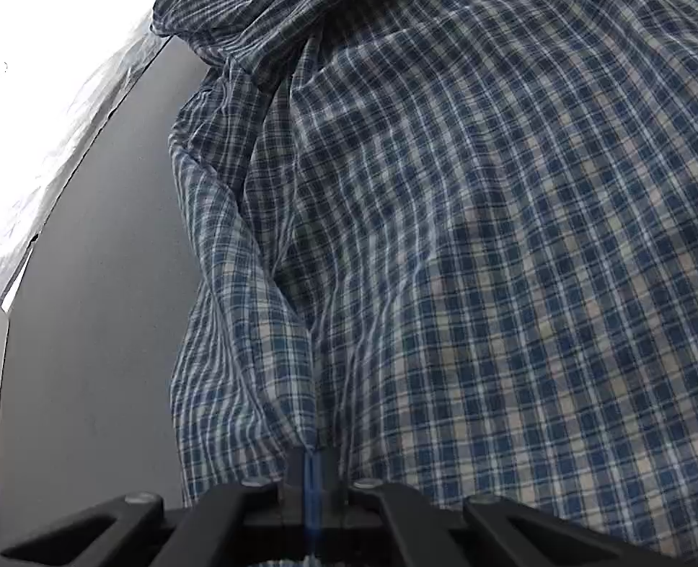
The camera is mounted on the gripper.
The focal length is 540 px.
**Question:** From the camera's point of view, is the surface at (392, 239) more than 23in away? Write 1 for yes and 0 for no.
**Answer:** 0

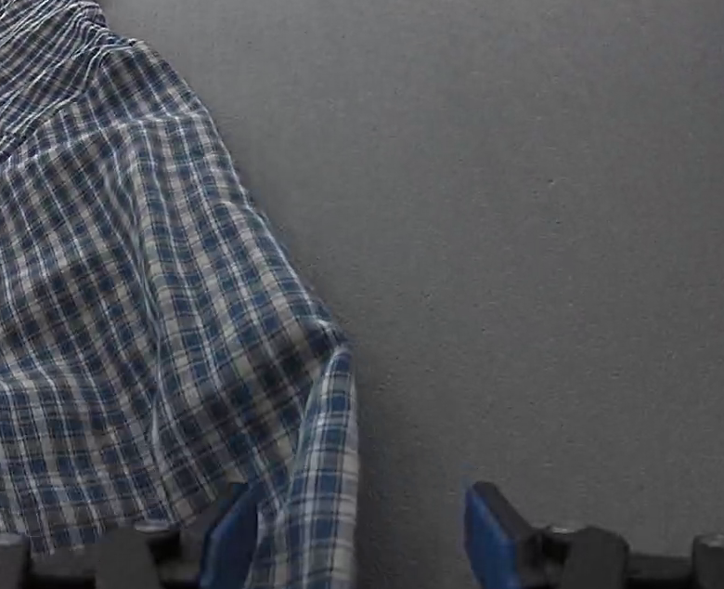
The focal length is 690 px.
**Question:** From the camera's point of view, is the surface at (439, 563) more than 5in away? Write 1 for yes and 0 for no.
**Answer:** 1

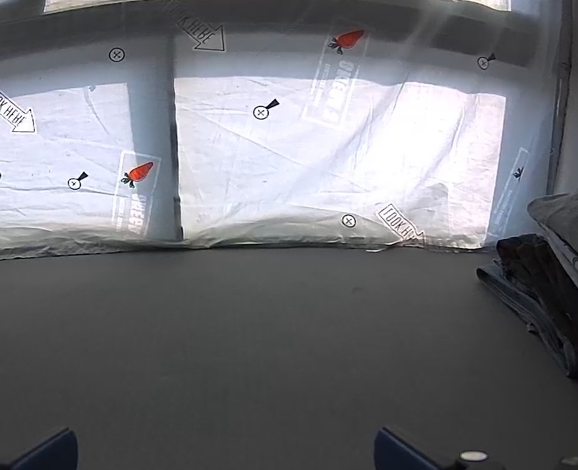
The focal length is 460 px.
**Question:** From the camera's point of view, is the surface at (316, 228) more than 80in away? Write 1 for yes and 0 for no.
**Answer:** 0

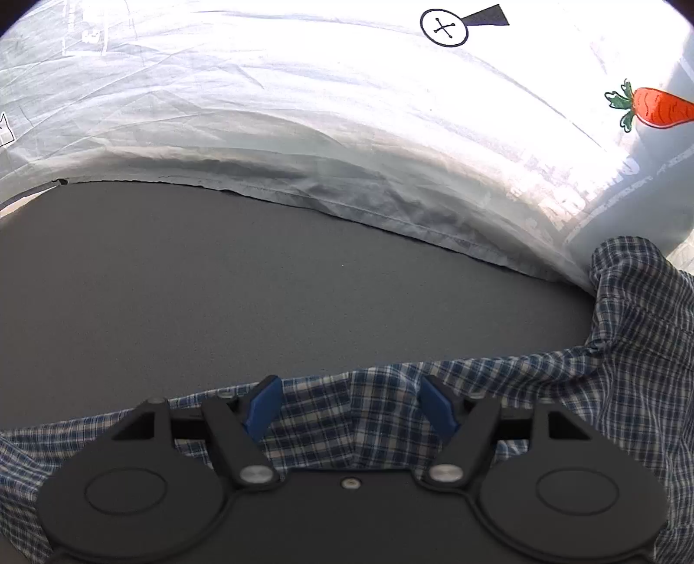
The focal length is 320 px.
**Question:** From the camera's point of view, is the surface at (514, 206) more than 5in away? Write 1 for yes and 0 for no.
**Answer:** 1

